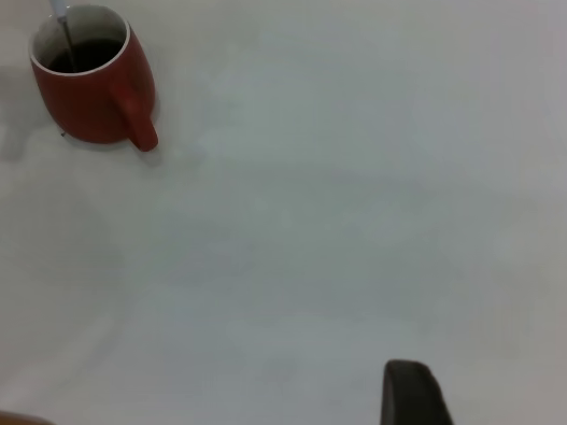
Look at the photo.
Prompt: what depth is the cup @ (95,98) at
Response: I'd say 53.4 centimetres.

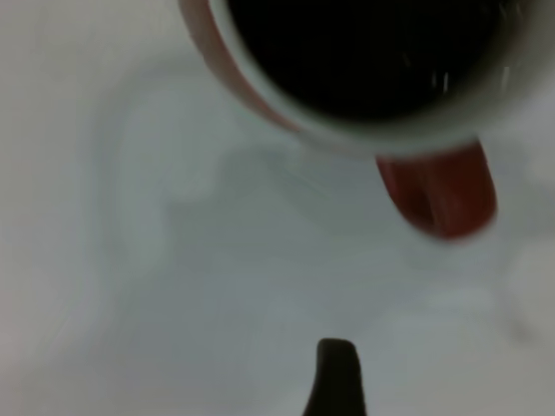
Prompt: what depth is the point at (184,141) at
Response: I'd say 22.9 centimetres.

